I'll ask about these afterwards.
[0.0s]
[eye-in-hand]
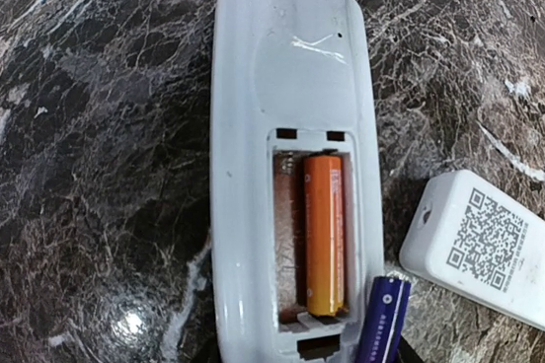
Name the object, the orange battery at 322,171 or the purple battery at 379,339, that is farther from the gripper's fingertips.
The orange battery.

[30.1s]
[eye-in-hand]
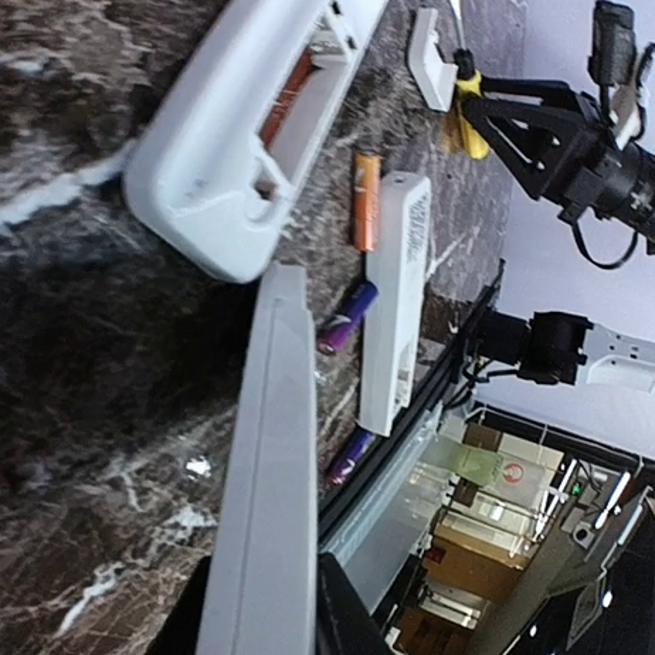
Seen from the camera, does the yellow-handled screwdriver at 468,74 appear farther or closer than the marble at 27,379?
Farther.

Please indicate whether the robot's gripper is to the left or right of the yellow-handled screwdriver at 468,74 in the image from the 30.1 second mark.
Left.

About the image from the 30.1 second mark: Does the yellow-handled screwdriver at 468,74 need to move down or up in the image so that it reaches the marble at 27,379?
Down.

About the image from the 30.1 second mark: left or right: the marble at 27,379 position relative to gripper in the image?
Left.

